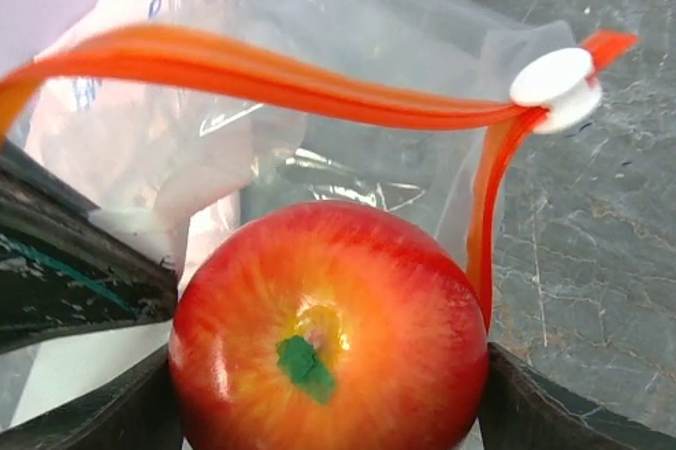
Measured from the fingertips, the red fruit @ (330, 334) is 2 in away.
